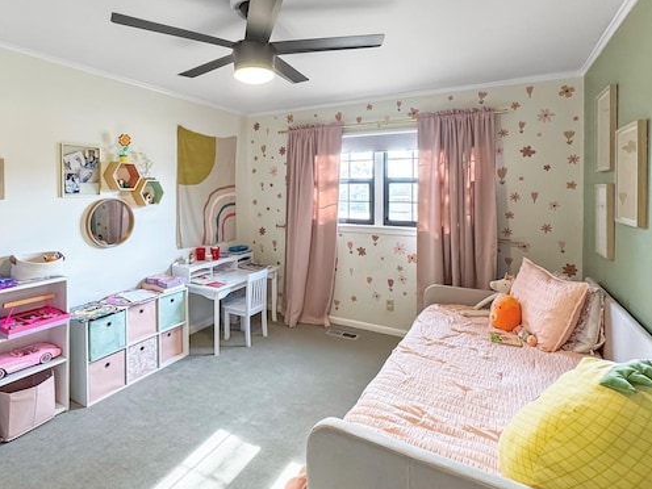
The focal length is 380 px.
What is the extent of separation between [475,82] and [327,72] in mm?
1277

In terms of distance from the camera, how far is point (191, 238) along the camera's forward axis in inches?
145

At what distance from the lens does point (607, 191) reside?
2332 mm

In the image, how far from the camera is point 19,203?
7.52ft

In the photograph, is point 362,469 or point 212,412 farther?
point 212,412

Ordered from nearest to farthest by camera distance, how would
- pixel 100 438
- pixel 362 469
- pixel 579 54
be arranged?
pixel 362 469
pixel 100 438
pixel 579 54

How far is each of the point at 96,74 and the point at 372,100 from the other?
7.92 ft

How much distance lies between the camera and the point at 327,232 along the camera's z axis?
155 inches

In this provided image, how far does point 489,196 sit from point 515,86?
93 centimetres

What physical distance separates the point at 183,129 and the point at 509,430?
3.37 m

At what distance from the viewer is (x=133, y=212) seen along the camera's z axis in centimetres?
306

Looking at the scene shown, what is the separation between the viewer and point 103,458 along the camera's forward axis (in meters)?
2.01

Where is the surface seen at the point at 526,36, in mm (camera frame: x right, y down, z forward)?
(1176, -1242, 2297)

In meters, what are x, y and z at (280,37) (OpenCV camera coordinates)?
(-0.27, -1.22, 2.15)

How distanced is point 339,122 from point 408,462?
128 inches

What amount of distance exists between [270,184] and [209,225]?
840 millimetres

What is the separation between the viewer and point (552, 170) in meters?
3.18

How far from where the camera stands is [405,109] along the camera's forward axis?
3.59 m

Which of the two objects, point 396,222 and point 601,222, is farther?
point 396,222

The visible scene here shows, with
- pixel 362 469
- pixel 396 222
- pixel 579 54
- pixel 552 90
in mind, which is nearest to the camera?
pixel 362 469

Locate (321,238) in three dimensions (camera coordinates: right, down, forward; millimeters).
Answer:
(-66, -70, 3934)

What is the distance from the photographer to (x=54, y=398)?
7.68ft
